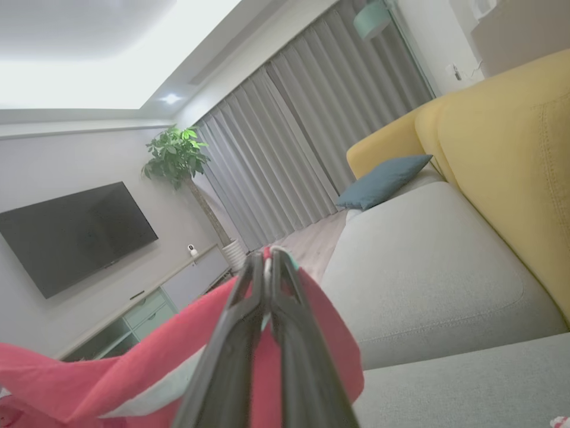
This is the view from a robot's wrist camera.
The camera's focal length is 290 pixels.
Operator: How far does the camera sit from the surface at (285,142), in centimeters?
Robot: 394.7 centimeters
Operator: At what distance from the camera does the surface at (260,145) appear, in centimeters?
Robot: 407.5 centimeters
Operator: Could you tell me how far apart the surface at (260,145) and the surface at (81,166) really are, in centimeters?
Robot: 216.3 centimeters
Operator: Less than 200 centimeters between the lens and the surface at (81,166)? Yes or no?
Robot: no
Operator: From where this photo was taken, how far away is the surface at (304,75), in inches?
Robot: 145.0 inches
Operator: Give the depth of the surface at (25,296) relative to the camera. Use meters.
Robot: 1.915 meters
